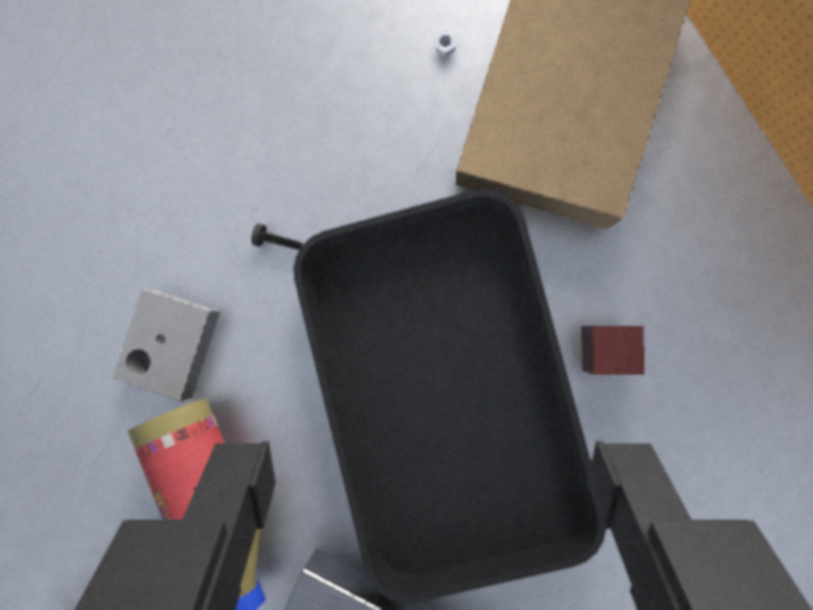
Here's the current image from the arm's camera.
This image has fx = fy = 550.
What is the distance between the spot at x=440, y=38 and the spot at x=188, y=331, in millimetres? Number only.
314
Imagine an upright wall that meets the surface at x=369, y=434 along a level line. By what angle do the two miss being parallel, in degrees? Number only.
90
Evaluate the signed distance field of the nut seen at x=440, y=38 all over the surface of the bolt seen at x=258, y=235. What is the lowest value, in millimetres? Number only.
193
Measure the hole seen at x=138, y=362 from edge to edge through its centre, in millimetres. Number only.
21
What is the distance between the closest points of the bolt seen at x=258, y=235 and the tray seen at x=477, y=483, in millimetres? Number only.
9
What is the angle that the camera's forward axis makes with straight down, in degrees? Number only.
5
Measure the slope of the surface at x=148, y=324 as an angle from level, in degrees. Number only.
0
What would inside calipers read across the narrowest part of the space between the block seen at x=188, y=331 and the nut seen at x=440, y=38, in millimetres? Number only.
281
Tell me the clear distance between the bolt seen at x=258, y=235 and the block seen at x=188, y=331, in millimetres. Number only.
62
